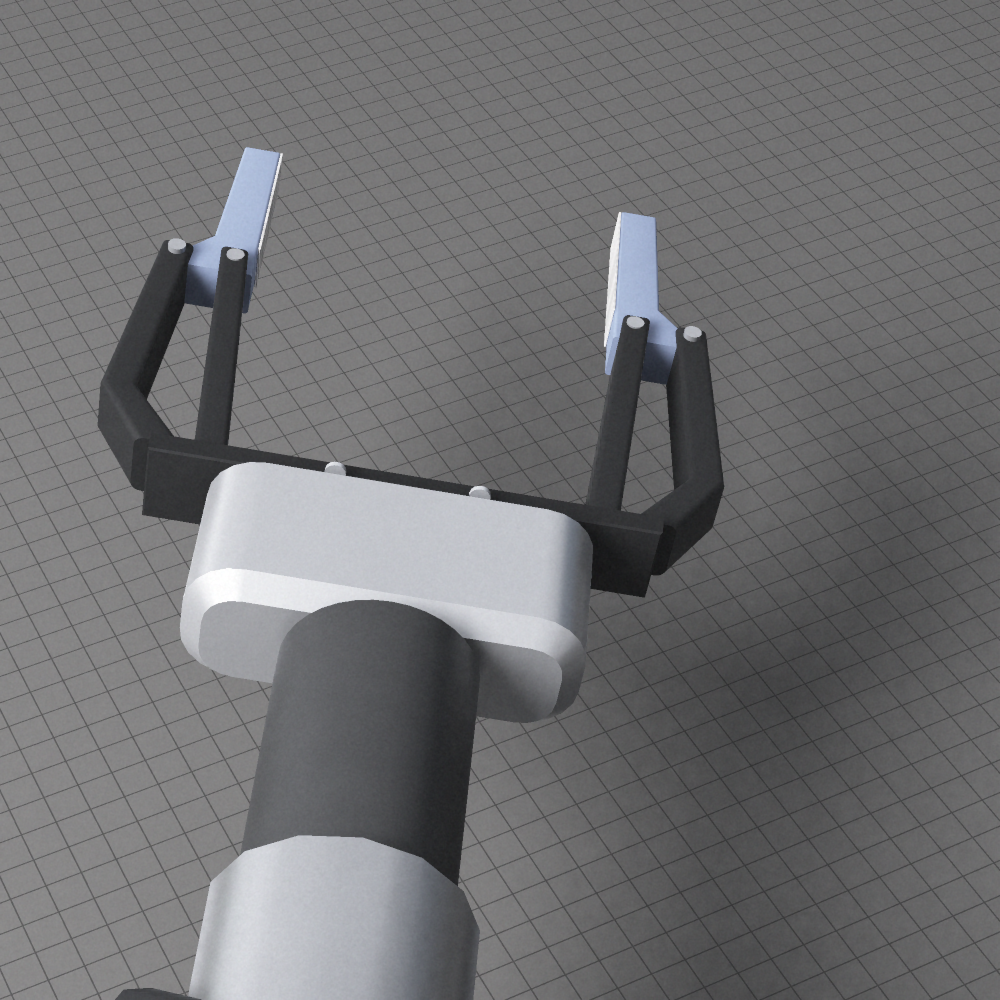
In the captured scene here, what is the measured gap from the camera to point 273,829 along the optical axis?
520mm

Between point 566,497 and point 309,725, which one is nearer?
point 309,725

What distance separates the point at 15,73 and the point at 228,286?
0.318m

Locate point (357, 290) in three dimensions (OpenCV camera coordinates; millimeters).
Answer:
(-46, -68, 838)

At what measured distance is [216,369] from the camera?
24.72 inches

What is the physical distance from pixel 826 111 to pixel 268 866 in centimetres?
48.4

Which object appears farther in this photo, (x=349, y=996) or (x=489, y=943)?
(x=489, y=943)

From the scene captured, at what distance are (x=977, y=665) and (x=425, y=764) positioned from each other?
0.757 ft

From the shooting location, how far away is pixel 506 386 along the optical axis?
802 millimetres

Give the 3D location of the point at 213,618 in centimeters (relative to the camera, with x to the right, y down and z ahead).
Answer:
(-6.3, 2.6, 57.3)

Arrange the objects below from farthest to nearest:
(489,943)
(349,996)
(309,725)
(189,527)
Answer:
(189,527), (489,943), (309,725), (349,996)

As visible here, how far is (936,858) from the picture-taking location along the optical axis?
0.662 m

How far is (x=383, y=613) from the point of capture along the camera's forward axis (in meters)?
0.558

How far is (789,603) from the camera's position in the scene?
2.396ft

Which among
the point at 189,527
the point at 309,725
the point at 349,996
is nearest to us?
the point at 349,996

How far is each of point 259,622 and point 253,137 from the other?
1.198 ft

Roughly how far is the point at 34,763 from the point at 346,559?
154mm

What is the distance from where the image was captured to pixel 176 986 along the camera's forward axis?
0.634m

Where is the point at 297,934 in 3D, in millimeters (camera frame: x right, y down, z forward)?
(-38, 82, 488)

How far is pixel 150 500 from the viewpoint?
61.3cm

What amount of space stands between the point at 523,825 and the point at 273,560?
0.134m

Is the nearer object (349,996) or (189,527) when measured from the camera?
(349,996)

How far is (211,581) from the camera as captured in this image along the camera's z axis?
57.0 centimetres
